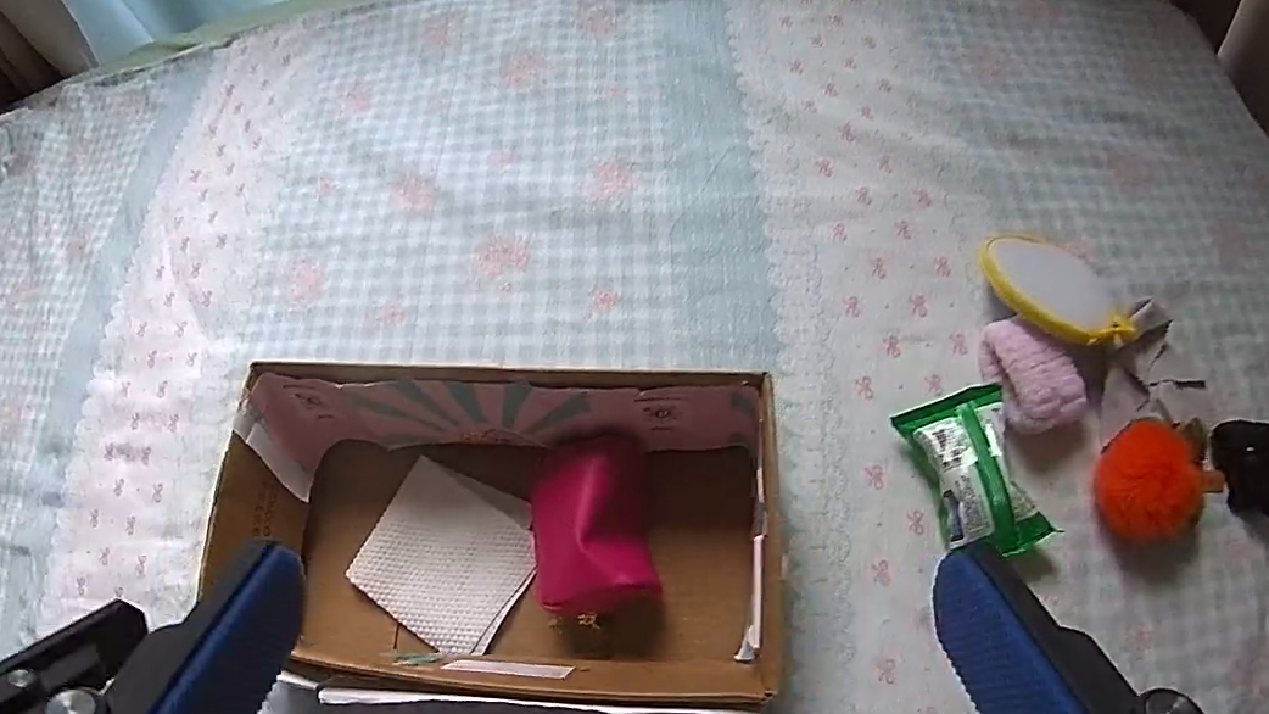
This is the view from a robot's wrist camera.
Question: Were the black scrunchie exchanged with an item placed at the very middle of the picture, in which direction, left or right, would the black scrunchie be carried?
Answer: left

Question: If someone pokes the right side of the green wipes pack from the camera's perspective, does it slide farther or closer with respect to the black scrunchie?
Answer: farther

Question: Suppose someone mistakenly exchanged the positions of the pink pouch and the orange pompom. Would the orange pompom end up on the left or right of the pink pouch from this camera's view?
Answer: left

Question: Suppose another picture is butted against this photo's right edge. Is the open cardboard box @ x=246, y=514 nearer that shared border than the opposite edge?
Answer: no

